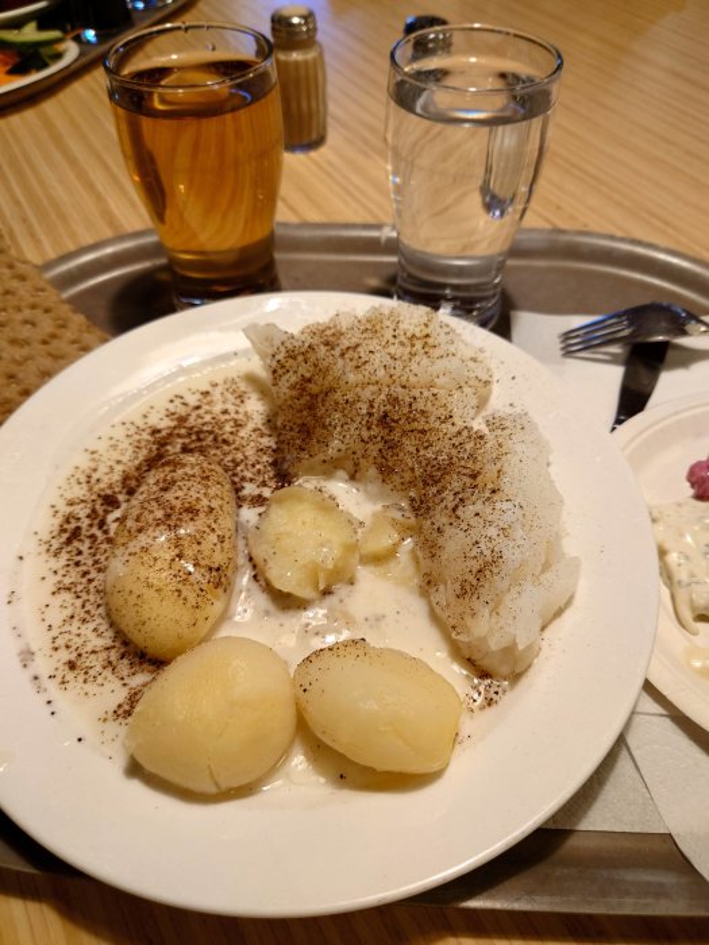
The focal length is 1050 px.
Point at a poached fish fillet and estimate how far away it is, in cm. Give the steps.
Location: (432, 465)
Endpoints: (322, 324), (548, 621)
Apparent size = √((548 - 322)² + (621 - 324)²) = 373 px
Physical size ≈ 13.9 cm
Distance = focal length · physical size / apparent size = 1050 · 13.9 / 373 = 39.1 cm
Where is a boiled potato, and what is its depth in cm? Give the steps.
Location: (173, 556)
Endpoints: (151, 654), (197, 456)
Apparent size = √((197 - 151)² + (654 - 456)²) = 203 px
Physical size ≈ 7.0 cm
Distance = focal length · physical size / apparent size = 1050 · 7.0 / 203 = 36.2 cm
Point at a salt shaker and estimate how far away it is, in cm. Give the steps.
Location: (300, 77)
Endpoints: (292, 6), (308, 150)
Apparent size = √((308 - 292)² + (150 - 6)²) = 145 px
Physical size ≈ 8.0 cm
Distance = focal length · physical size / apparent size = 1050 · 8.0 / 145 = 57.9 cm
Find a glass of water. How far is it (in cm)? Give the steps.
Location: (465, 157)
Endpoints: (446, 311), (481, 27)
Apparent size = √((481 - 446)² + (311 - 27)²) = 286 px
Physical size ≈ 12.6 cm
Distance = focal length · physical size / apparent size = 1050 · 12.6 / 286 = 46.3 cm
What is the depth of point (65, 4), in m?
0.711
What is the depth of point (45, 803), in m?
0.309
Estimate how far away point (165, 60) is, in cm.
46.2
